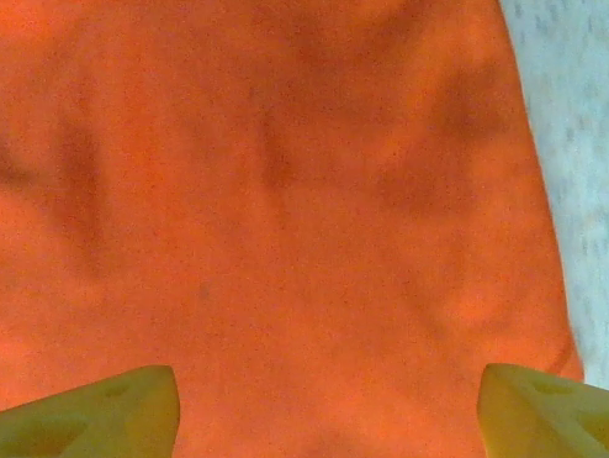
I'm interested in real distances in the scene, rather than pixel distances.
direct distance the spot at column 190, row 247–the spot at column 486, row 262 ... 10.0 centimetres
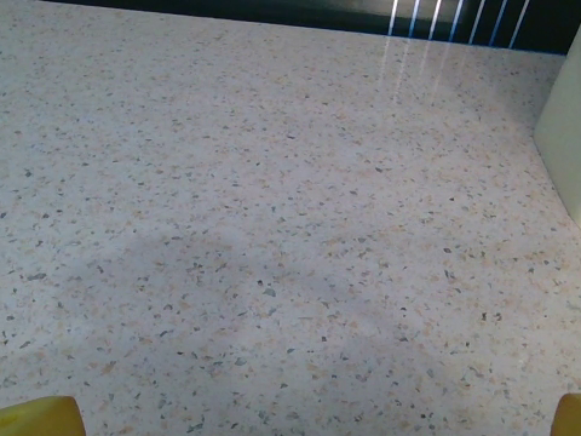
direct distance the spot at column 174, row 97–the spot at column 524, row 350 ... 25.3 centimetres
